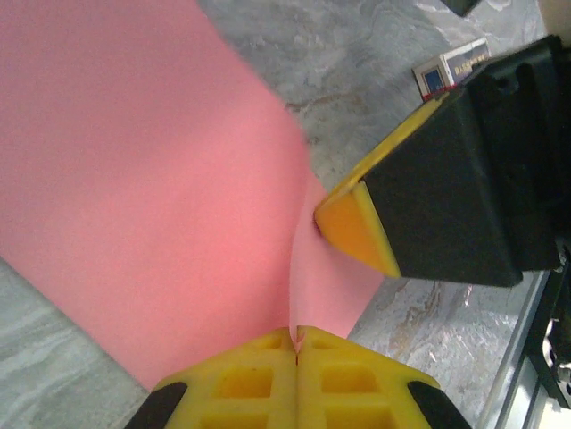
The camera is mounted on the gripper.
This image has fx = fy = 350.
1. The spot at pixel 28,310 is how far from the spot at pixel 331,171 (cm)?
11.8 cm
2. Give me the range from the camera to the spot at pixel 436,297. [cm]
19.1 cm
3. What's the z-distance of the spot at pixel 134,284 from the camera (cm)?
10.6 cm
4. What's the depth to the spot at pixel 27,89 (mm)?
95 mm
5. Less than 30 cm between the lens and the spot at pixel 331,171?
Yes
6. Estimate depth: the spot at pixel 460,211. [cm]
10.2 cm
